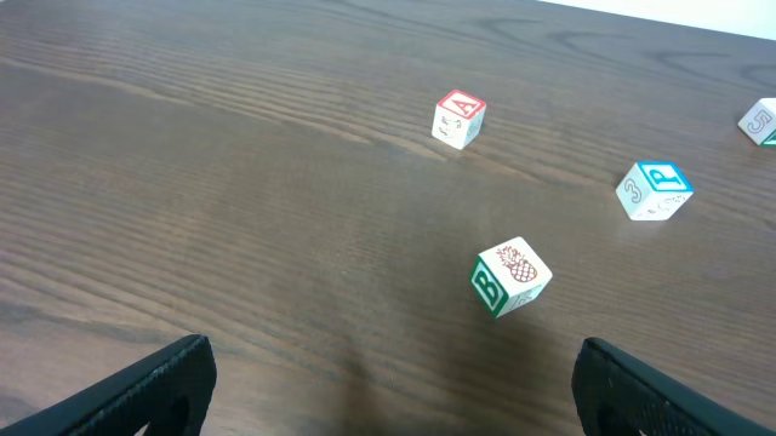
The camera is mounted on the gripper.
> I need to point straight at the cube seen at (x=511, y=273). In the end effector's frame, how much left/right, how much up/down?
right: 65 millimeters; down: 47 millimeters
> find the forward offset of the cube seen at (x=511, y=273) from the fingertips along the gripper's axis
about 107 millimeters
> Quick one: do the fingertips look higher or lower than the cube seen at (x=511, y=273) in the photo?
lower
